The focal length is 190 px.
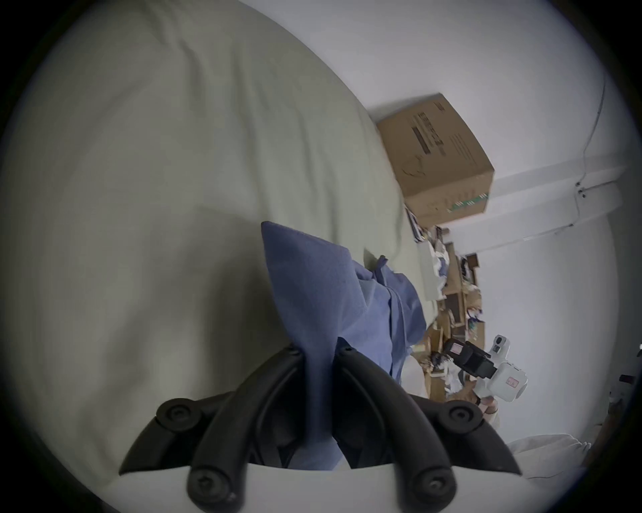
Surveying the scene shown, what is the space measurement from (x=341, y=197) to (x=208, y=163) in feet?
0.701

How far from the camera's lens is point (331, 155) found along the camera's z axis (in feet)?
1.020

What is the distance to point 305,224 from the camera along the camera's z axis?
0.701ft

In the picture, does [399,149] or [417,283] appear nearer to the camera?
[417,283]

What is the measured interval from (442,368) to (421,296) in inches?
75.41

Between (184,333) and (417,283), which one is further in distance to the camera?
(417,283)

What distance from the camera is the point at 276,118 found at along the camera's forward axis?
0.694 ft

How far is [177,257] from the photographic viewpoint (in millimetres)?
103

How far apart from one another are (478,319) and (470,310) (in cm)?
31.7

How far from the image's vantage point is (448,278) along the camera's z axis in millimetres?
1571

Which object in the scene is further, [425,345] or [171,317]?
[425,345]

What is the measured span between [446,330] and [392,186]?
1547 mm

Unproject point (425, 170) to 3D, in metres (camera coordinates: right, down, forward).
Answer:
(0.508, -0.425, 0.777)

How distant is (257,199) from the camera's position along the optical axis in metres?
0.166

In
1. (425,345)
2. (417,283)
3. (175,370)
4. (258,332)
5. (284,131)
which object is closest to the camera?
(175,370)

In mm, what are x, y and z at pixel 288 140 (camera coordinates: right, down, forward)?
(-44, -157, 222)

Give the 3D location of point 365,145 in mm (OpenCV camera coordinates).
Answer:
(147, -367, 545)

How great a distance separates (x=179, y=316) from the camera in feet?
0.314

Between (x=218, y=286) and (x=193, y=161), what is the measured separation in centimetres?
10.3

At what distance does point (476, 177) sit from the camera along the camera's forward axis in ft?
2.026

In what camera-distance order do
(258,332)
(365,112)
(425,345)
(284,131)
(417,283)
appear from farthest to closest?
(425,345) > (365,112) > (417,283) > (284,131) > (258,332)

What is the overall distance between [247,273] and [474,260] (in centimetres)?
331.7

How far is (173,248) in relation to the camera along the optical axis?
101 mm
